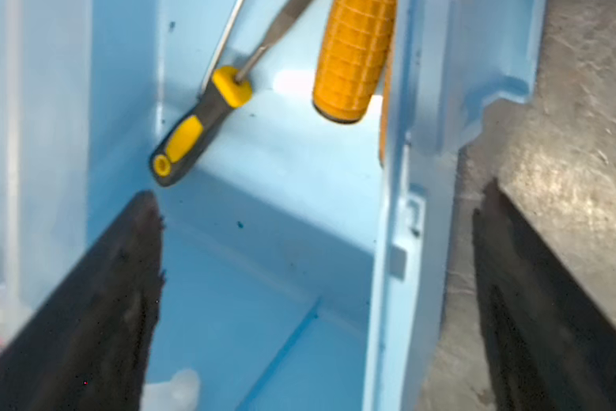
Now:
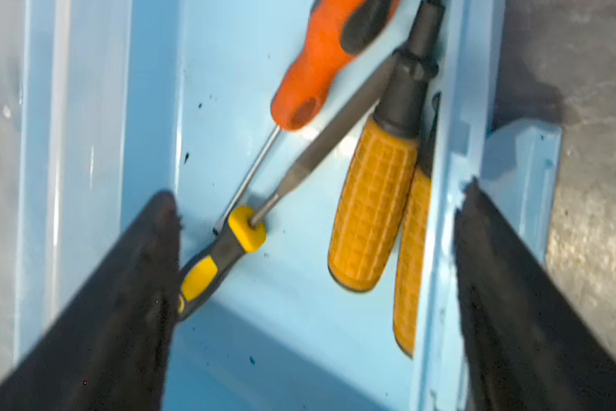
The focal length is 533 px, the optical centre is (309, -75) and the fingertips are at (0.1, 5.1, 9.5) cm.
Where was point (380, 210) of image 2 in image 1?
[365, 32]
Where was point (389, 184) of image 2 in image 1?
[374, 5]
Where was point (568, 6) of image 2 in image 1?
out of view
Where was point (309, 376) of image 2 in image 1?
[296, 232]
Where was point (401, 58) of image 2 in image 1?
out of view
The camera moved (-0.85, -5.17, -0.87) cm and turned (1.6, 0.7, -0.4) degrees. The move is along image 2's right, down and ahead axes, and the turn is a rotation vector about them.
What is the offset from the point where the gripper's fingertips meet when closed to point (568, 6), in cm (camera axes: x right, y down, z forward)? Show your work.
In image 1: out of view, so can't triangulate
Depth ~ 16.7 cm
Right of the camera = (x - centre x) * depth / focal length = (568 - 309) * 16.7 / 533 = 8.1 cm
Down from the camera = (y - centre y) * depth / focal length = (6 - (-75)) * 16.7 / 533 = 2.5 cm
From the fingertips = (right, down, depth) - fingertips = (8.1, 2.5, 16.7) - (0.1, 5.1, 9.5) = (8.0, -2.6, 7.2) cm
Would the fingertips close on that exact spot? no
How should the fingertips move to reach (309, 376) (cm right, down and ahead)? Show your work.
In image 1: (296, 232)
Lens distortion: small, but non-square pixels can throw off triangulation
Depth ~ 22.1 cm
Right of the camera ~ 0.0 cm
Down from the camera ~ 17.5 cm
From the fingertips = (right, down, depth) - fingertips = (0.0, 17.5, 22.1) - (0.1, 5.1, 9.5) = (-0.1, 12.4, 12.6) cm
Would the fingertips close on that exact spot? no
